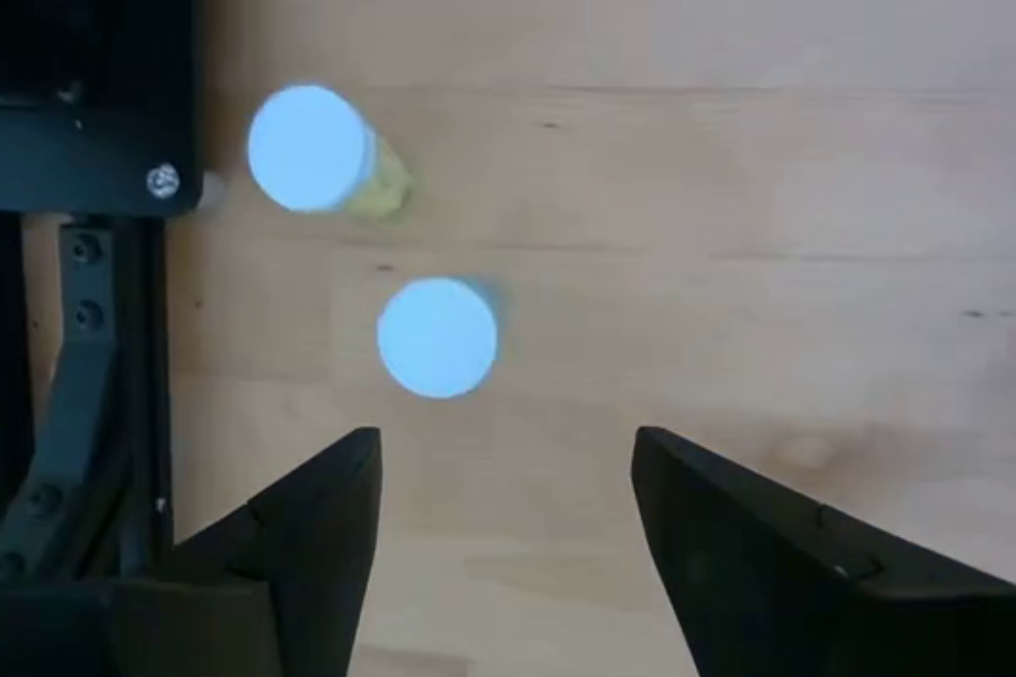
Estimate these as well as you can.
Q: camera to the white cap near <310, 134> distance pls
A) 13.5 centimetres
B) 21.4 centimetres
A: A) 13.5 centimetres
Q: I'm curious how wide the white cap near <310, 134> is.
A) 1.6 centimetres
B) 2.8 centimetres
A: B) 2.8 centimetres
